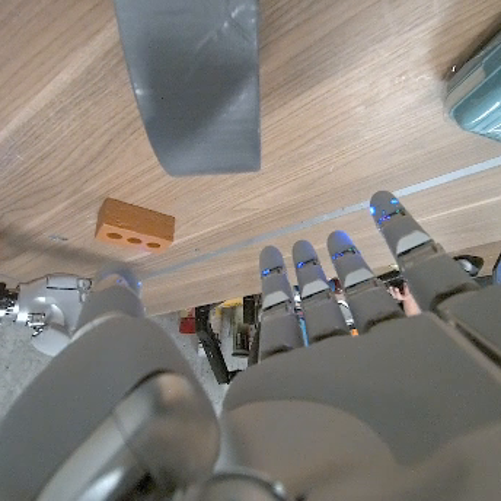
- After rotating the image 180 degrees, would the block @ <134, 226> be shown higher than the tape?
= yes
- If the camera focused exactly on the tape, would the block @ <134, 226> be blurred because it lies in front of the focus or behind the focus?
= behind the focus
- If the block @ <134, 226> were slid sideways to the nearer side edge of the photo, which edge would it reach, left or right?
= left
